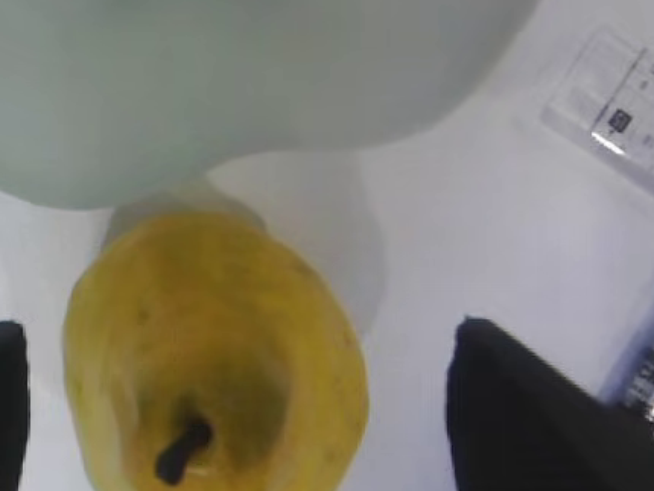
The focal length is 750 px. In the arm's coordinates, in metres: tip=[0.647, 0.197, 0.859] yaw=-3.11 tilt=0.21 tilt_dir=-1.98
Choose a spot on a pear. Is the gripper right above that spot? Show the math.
Pear: at (213, 400)
Going straight down, the gripper lands at: (229, 333)
Offset right in the image ≈ -0.003 m
Offset up in the image ≈ -0.008 m
Image right, in the arm's axes = (cos(yaw), sin(yaw)) = (cos(-3.11), sin(-3.11)) = (-1.000, -0.032)
Image up, in the arm's axes = (-sin(yaw), cos(yaw)) = (0.032, -1.000)
Move = offset right * image right + offset up * image up = -0.003 * (-1.000, -0.032) + (-0.008) * (0.032, -1.000) = (0.003, 0.008) m
New position = tip + move = (0.647, 0.197) + (0.003, 0.008) = (0.650, 0.205) m
Length of the move = sqrt(0.003^2 + 0.008^2) = 0.009 m
Lined up (within 0.02 m)? 0.009 < 0.02, so yes
